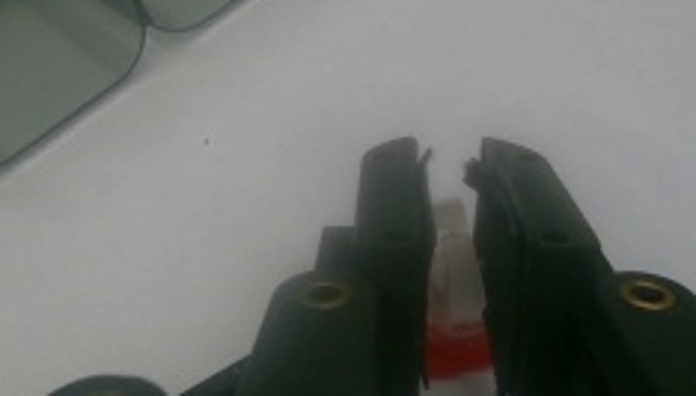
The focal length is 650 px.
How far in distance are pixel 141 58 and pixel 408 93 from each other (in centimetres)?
7.4

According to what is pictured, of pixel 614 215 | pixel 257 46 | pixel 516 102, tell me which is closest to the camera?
pixel 614 215

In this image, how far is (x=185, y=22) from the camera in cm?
17.5

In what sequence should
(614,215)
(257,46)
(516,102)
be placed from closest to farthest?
(614,215) < (516,102) < (257,46)

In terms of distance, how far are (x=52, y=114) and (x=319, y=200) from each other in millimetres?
71

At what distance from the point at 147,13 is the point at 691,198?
0.439 feet

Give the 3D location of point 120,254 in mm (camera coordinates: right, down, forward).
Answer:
(-47, 12, 140)

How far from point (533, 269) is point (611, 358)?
0.045ft

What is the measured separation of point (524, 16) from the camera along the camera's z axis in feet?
0.54

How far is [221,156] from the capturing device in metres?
0.15

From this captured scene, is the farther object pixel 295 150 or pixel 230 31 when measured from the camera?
pixel 230 31

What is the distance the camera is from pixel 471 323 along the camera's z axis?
0.09 m

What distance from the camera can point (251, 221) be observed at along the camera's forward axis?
140mm

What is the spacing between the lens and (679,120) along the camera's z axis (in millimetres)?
140

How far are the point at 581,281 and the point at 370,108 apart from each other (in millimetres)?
90

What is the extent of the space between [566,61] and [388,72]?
0.145 feet

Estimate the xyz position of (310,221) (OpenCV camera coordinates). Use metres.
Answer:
(-0.008, 0.005, 0.138)

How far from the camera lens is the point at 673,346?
0.06 m

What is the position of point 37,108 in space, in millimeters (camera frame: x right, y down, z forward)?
(-73, -21, 157)

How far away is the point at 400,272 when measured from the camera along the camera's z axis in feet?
0.25

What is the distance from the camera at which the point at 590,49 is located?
156 mm

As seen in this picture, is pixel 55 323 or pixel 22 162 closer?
pixel 55 323

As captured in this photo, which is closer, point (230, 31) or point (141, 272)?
point (141, 272)
